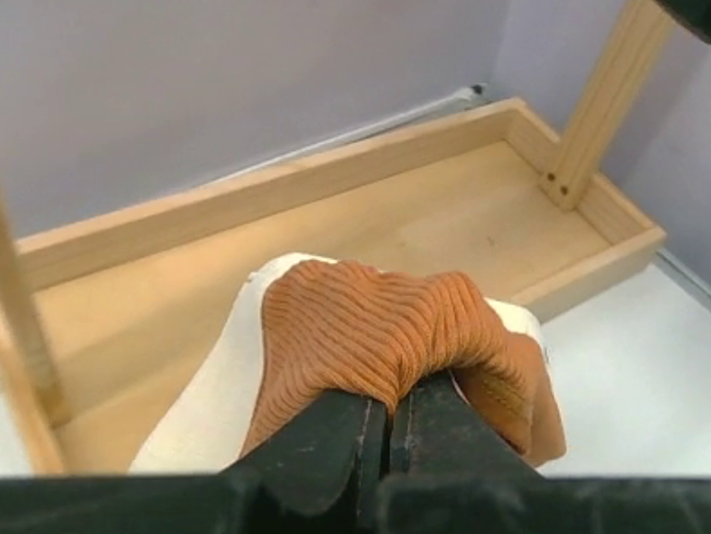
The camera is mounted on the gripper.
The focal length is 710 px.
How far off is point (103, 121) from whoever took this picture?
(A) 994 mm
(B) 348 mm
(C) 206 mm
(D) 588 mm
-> (D) 588 mm
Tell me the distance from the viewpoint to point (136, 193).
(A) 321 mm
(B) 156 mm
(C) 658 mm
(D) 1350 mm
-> (C) 658 mm
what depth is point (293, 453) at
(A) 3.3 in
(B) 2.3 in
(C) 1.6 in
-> (A) 3.3 in
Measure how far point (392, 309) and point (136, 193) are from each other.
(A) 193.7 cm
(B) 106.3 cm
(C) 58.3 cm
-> (C) 58.3 cm
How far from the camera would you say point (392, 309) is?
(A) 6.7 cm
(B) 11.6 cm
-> (B) 11.6 cm
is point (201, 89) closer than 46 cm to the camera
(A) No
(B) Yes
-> (A) No
